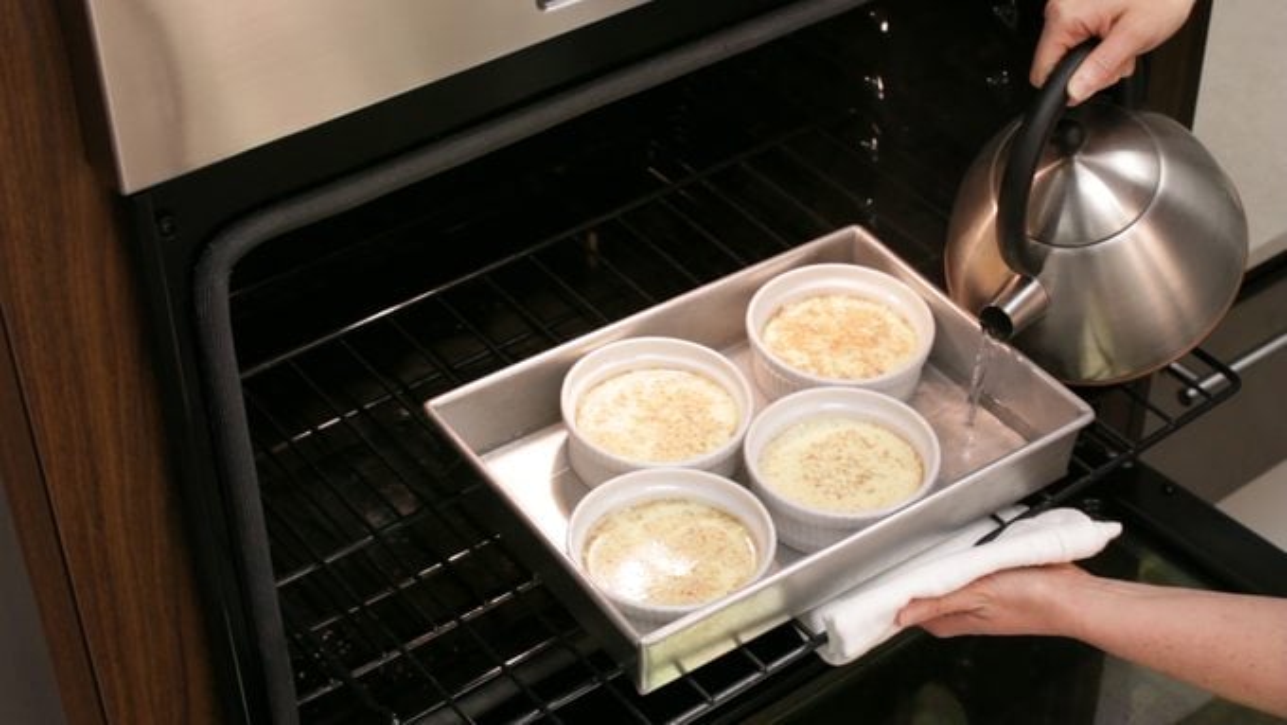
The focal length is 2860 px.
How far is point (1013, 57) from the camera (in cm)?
156.2
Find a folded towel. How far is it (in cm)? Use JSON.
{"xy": [952, 574], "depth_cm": 143.8}
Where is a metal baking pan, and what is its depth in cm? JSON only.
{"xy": [801, 580], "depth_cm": 141.4}
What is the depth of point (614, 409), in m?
1.55
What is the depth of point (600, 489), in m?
1.48
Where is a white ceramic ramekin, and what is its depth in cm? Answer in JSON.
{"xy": [661, 491], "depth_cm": 150.0}
